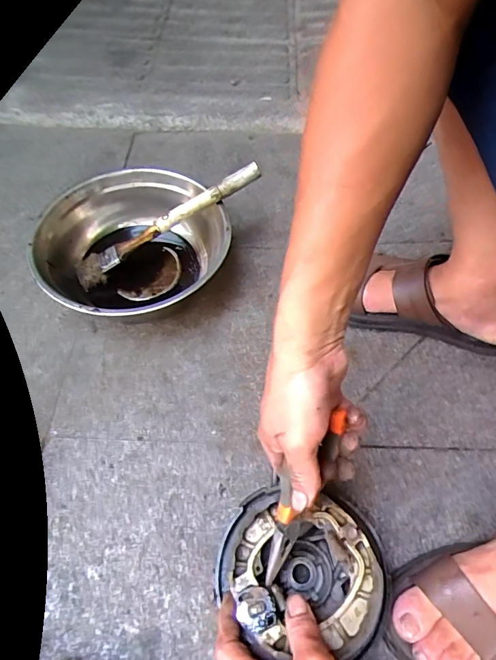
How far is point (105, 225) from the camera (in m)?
0.545
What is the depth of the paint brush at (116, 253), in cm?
58.1
